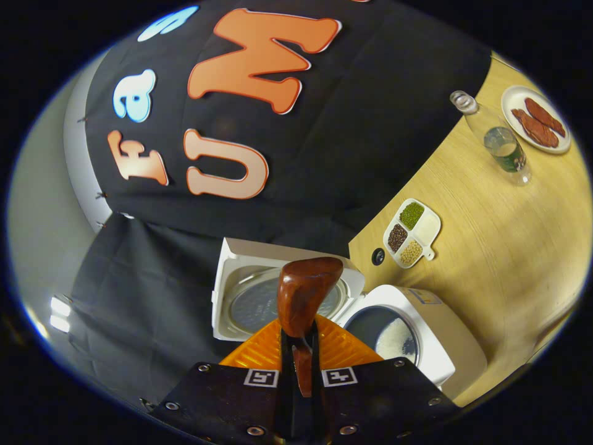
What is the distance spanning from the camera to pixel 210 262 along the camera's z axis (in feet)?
2.755

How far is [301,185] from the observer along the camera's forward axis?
671mm

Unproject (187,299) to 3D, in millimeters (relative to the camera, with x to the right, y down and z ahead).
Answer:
(-457, 362, 683)

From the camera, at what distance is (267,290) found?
0.239 m

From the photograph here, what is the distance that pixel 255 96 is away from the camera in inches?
15.74

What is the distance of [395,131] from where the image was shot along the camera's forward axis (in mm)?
452

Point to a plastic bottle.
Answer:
(495, 138)

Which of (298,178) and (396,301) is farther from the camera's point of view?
(298,178)

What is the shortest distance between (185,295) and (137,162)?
2.173ft

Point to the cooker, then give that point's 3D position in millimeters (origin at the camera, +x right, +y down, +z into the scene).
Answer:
(430,352), at (162, 176, 145)

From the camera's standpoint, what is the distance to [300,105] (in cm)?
42.5

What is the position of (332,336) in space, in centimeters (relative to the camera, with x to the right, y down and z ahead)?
(2.1, 7.5, 9.6)

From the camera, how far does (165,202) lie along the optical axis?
2.591 feet

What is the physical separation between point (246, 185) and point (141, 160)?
1.551 feet

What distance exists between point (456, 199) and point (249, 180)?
624mm

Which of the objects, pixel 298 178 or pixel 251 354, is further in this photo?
pixel 298 178

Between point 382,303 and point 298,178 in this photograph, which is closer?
point 382,303

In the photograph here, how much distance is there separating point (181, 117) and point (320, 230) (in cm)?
76.3

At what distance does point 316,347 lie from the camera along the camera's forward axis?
0.280 feet
